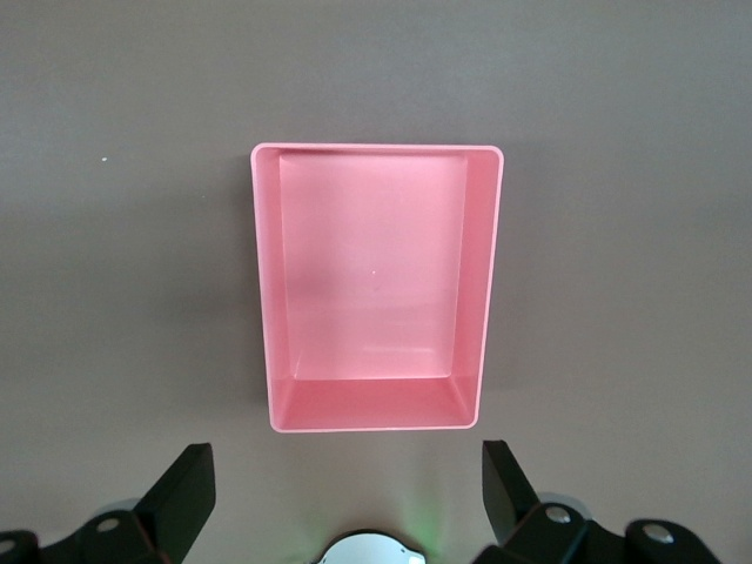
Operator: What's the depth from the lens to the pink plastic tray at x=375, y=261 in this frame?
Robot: 570 mm.
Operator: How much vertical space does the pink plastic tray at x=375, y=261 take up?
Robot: 86 mm.
